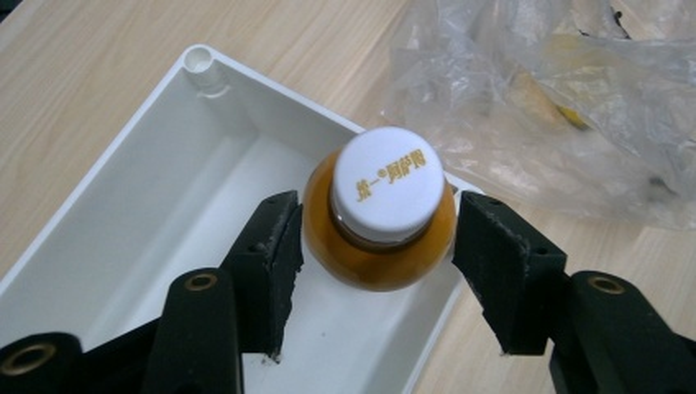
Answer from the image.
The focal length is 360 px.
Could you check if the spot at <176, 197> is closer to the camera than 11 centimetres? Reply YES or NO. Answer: NO
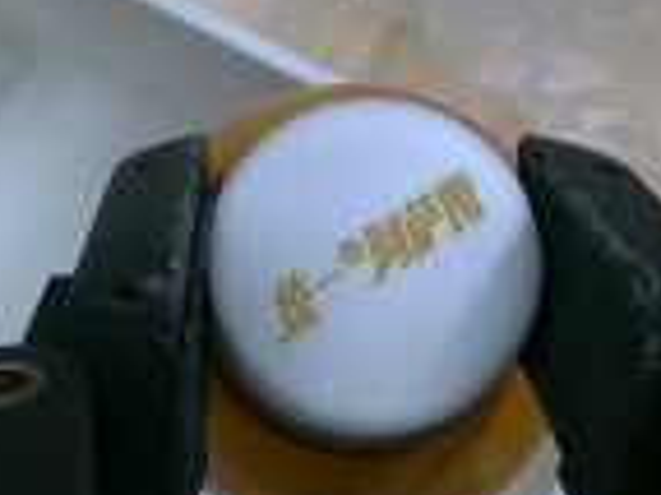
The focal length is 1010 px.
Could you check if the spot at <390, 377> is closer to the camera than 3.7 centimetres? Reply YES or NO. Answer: NO
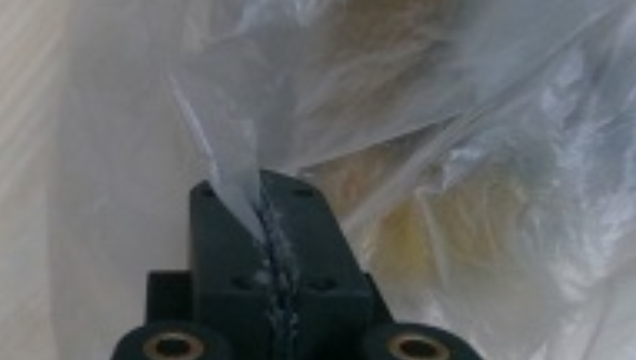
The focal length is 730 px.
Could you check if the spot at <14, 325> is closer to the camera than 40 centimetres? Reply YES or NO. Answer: YES
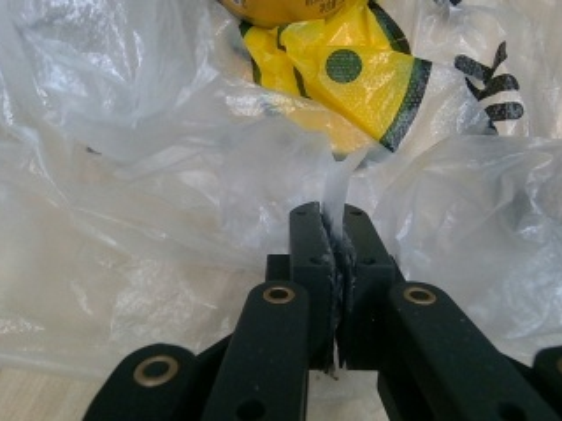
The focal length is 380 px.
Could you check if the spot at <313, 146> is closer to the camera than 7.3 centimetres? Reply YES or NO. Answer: NO
